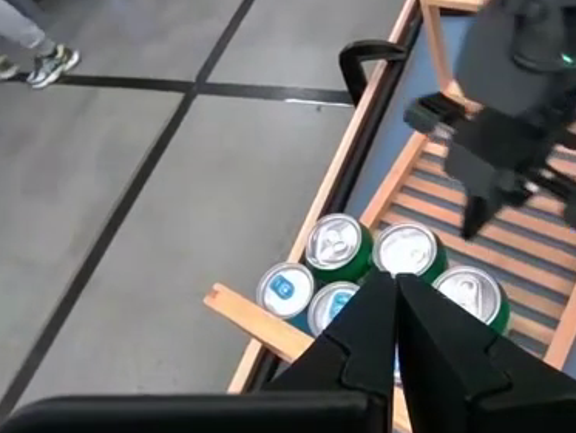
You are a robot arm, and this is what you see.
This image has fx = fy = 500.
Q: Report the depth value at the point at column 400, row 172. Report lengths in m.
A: 0.599 meters
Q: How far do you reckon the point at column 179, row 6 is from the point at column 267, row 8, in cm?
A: 61.2 centimeters
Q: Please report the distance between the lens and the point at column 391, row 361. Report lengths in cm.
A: 6.7 centimeters
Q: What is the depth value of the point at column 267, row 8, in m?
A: 2.543 meters
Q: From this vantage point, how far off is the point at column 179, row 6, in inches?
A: 113.0 inches
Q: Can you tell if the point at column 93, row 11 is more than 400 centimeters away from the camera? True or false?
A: false
